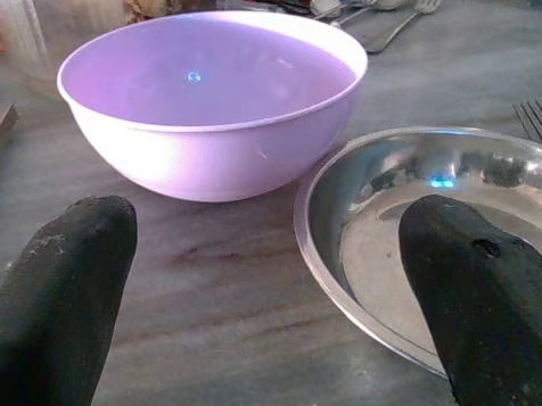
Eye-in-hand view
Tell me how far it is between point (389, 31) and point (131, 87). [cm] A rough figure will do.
26
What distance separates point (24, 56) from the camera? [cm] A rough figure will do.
30
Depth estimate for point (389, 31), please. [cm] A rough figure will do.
41
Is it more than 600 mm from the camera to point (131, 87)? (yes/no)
no
